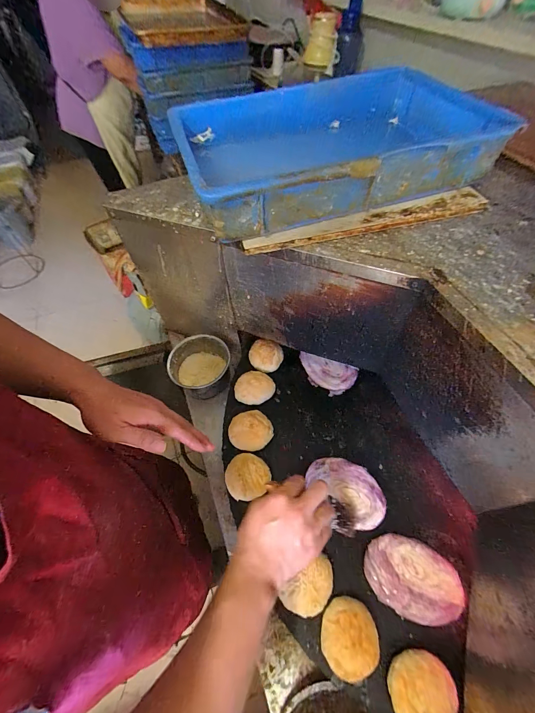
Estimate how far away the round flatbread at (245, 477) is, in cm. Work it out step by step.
Opposite edges: (247, 453), (247, 502)
Physical span: about 8.1 cm
Apparent span = 502 - 453 = 49 px
Focal length: about 300 px
Distance = focal length * physical span / apparent span = 300 * 8.1 / 49 = 49.6 cm
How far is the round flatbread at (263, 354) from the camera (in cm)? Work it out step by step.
Opposite edges: (248, 356), (283, 356)
Physical span: about 7.4 cm
Apparent span = 283 - 248 = 35 px
Distance = focal length * physical span / apparent span = 300 * 7.4 / 35 = 63.4 cm
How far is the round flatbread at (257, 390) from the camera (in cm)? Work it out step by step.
Opposite edges: (233, 388), (276, 388)
Physical span: about 8.3 cm
Apparent span = 276 - 233 = 43 px
Distance = focal length * physical span / apparent span = 300 * 8.3 / 43 = 57.9 cm
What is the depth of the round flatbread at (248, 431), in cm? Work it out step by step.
Opposite edges: (227, 431), (273, 431)
Physical span: about 8.3 cm
Apparent span = 273 - 227 = 46 px
Distance = focal length * physical span / apparent span = 300 * 8.3 / 46 = 54.1 cm
